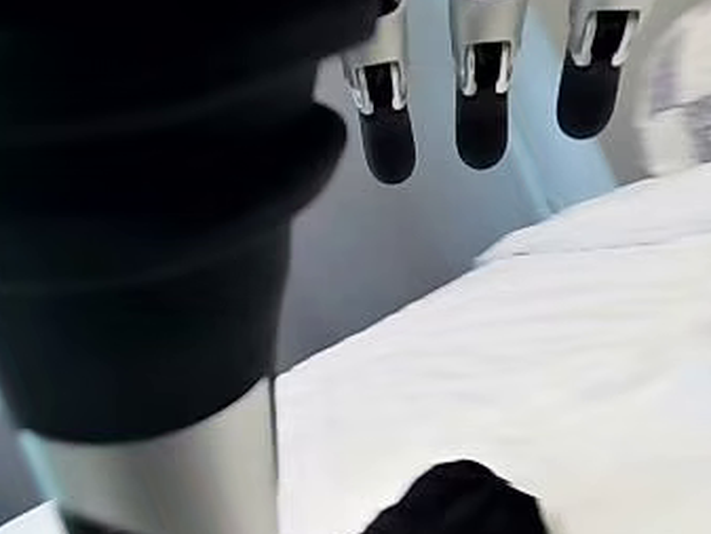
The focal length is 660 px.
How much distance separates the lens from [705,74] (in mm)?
895

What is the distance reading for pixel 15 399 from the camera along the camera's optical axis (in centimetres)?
6.2

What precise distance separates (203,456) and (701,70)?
1.001 m

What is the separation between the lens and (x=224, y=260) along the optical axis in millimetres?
60

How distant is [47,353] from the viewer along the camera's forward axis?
5.9 cm

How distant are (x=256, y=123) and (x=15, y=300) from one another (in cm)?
2.5

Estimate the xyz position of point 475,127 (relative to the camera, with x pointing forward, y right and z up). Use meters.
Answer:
(0.201, 0.036, 0.041)

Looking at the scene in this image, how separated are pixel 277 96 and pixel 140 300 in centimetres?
2.1

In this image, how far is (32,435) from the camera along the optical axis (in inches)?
2.52

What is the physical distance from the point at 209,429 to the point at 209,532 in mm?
13

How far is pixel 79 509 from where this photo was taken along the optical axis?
0.068m

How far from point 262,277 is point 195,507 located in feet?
0.084

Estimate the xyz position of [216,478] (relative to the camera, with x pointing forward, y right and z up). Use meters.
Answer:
(0.068, -0.015, -0.022)

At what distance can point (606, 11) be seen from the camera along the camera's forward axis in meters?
0.149

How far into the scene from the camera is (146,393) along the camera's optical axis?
0.202ft

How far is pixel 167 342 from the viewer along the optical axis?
6.0 cm

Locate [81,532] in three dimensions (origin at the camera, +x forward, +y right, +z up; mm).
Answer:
(70, -29, -28)
